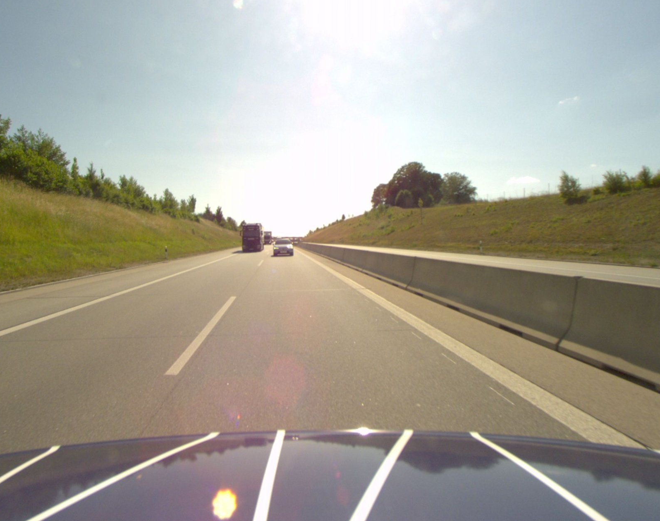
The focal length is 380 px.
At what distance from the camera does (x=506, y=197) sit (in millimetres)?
62066

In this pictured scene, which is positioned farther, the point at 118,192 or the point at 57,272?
the point at 118,192

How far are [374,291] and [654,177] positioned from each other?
3255 centimetres

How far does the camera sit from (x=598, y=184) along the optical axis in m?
42.8

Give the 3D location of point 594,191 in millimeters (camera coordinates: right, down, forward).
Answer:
(24245, -6557, 38794)

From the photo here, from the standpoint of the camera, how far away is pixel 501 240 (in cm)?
3845

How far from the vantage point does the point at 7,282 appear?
12673 millimetres

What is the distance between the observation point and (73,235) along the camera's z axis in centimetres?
2249

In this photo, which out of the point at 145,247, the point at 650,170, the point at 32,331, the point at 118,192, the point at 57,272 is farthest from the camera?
the point at 118,192

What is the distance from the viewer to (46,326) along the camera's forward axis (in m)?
7.21

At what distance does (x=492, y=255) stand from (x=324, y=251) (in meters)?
13.6

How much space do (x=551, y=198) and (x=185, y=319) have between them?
4682 centimetres

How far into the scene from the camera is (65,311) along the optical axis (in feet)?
28.7

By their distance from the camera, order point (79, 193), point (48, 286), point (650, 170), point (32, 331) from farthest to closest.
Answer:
point (79, 193) > point (650, 170) > point (48, 286) > point (32, 331)

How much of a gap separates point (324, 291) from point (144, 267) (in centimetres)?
1649

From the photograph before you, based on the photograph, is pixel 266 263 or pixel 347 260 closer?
pixel 347 260

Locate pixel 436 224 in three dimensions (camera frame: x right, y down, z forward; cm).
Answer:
(1662, -609, 6443)

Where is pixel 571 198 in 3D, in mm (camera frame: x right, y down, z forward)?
(23238, -6158, 40377)

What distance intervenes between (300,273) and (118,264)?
13.0 meters

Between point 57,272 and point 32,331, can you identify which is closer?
point 32,331

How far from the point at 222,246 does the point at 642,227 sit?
5525cm

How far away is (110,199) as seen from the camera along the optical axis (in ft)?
140

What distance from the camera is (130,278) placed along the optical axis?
16607 millimetres
